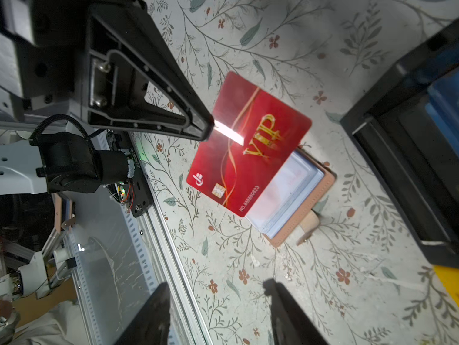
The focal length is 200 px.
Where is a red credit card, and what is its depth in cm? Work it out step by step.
Position in the image: (259, 132)
Edges: (210, 197), (271, 96)
Span in pixels = sqrt((271 - 210)**2 + (197 - 96)**2) = 118 px
Real span ~ 7.8 cm
Distance = focal length * real span / span in pixels = 200 * 7.8 / 118 = 13.2 cm
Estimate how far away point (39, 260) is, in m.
0.82
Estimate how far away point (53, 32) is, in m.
0.09
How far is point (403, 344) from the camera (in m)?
0.18
